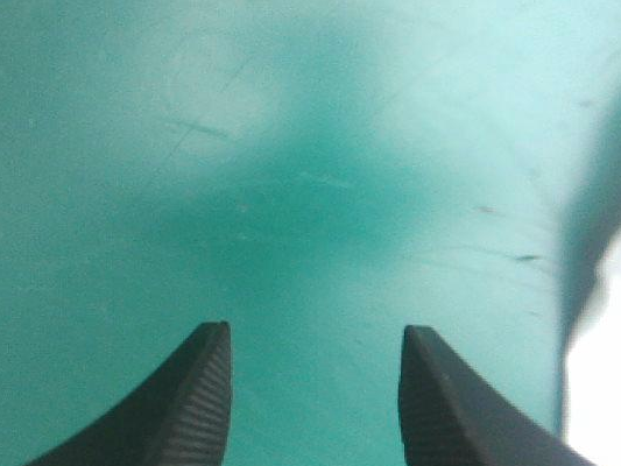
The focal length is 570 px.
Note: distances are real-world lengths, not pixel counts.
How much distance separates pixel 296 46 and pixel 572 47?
0.070m

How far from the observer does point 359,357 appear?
0.177 metres

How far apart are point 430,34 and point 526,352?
98 mm

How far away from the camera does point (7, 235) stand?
0.542 ft

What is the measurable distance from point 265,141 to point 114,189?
0.044 metres

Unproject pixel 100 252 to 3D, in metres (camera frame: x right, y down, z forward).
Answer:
(-0.060, 0.005, 0.167)

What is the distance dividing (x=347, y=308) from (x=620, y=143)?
8.7 centimetres

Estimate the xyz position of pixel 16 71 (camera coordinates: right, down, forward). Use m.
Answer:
(-0.077, -0.042, 0.150)

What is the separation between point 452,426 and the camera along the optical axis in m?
0.085

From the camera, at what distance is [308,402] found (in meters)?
0.183

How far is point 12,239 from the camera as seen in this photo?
166 mm

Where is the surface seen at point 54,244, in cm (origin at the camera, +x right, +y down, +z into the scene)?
(-7.3, 0.3, 16.6)

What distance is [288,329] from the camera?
174 mm

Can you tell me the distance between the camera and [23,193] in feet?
0.528

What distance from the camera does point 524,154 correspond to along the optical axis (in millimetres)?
156

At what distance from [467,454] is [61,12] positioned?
0.138 metres

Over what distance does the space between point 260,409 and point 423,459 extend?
0.297ft

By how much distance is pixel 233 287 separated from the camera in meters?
0.170
